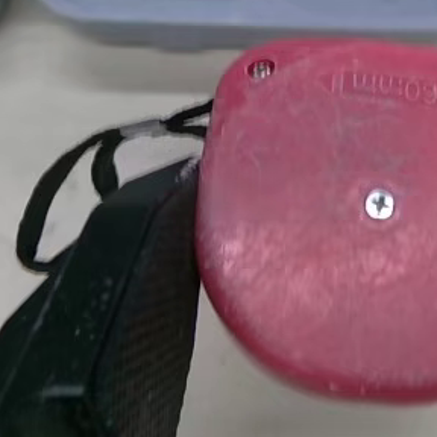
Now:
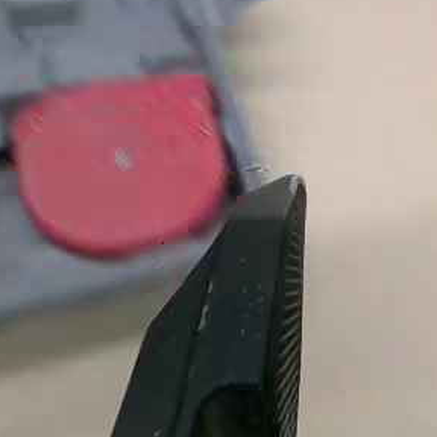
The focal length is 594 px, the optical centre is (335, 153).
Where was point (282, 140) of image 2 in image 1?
out of view
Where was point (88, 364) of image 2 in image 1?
hidden
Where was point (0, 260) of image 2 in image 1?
out of view
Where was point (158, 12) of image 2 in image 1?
out of view
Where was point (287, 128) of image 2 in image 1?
out of view
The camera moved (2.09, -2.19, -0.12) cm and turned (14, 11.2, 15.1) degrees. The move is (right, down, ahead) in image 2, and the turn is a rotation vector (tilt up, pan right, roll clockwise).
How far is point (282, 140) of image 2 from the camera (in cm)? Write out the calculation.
Match in image 1: out of view, so can't triangulate
Depth ≈ 21.3 cm
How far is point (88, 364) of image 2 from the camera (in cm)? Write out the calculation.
Match in image 1: hidden, so can't triangulate
Depth ≈ 16.1 cm
